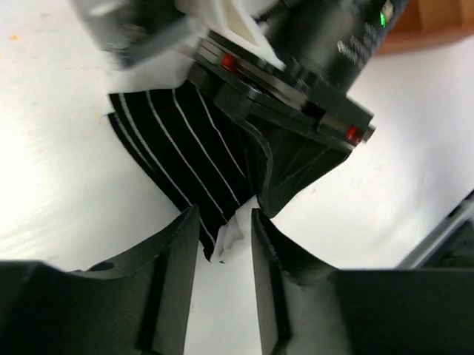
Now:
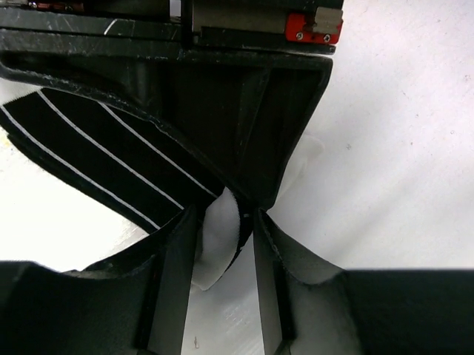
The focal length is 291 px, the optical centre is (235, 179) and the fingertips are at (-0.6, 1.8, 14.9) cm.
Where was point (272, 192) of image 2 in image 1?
[279, 209]
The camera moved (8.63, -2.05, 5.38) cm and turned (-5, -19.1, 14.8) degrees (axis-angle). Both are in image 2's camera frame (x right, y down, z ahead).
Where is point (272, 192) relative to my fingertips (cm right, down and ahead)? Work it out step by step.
Match in image 1: (279, 209)
Lens distortion: small
With the camera's turn undone = (279, 209) rotated by (5, 19.1, -14.8) degrees = (390, 158)
Parallax in x = 390 − 272 = 118 px
Pixels from centre = 390 − 235 = 155 px
Depth = (focal length × move right − pixels from centre × move ahead) / parallax = (291 × 8.63 − 155 × 5.38) / 118 = (2511.33 − 833.9) / 118 = 1677.43 / 118 = 14.2 cm
Right of the camera = (x − centre x) × depth / focal length = (272 − 235) × 14.2 / 291 = 1.8 cm
Down from the camera = (y − centre y) × depth / focal length = (192 − 179) × 14.2 / 291 = 0.6 cm
From the fingertips = (right, down, depth) − fingertips = (1.8, 0.6, 14.2) − (-0.6, 1.8, 14.9) = (2.4, -1.2, -0.7) cm
Would the fingertips close on that exact spot? maybe
